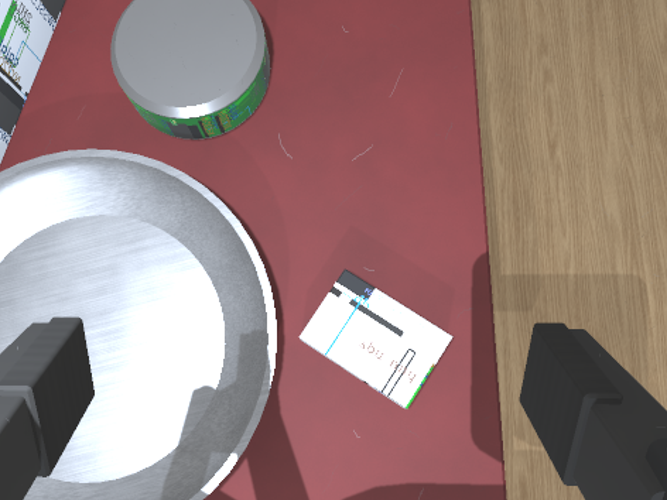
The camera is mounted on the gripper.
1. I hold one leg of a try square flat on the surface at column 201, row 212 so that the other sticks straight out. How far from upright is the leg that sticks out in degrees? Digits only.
43
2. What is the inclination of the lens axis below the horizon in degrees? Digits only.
76
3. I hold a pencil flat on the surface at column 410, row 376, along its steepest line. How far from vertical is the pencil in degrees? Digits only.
90
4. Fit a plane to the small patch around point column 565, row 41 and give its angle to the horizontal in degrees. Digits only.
0
